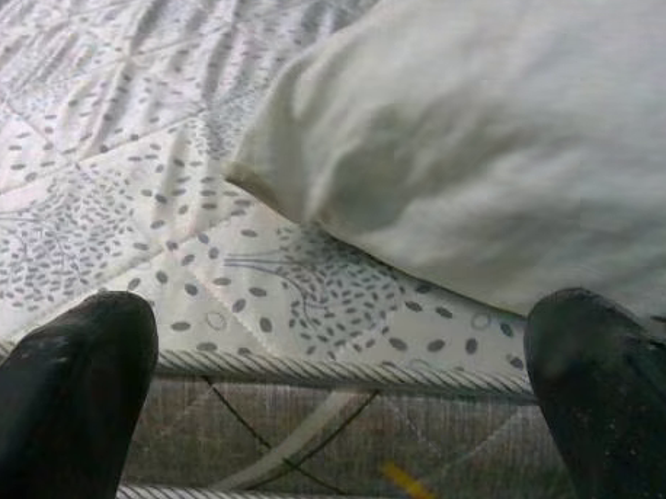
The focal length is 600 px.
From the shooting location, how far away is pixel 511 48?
23.1cm

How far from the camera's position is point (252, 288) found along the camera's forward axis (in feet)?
0.946

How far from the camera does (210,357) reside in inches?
10.01

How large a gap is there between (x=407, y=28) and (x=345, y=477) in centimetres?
20.1

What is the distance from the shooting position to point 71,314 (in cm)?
8.3

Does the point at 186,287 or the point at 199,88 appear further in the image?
the point at 199,88

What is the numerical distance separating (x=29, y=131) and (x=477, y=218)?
0.961 ft

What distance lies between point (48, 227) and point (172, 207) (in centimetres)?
6.6

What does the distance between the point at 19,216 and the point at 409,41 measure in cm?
22.4

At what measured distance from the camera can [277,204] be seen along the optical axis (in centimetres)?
28.1

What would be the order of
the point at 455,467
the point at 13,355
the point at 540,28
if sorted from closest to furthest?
1. the point at 13,355
2. the point at 540,28
3. the point at 455,467

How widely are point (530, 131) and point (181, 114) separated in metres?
0.250

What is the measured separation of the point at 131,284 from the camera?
0.286 metres

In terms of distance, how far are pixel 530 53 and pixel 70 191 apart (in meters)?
0.251

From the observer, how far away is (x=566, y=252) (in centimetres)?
23.1

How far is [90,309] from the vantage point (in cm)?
8.5

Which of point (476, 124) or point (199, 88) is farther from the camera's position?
point (199, 88)

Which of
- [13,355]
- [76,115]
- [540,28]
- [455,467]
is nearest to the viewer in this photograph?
[13,355]

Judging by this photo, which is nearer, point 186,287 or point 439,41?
point 439,41

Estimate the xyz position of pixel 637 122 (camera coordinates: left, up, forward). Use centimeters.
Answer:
(-10.4, 4.3, 21.0)

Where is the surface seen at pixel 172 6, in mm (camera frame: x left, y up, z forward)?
(141, 212, 526)

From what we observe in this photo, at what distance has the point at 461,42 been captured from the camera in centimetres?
24.0

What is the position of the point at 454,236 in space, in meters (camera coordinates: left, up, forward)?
(-0.052, 0.005, 0.260)
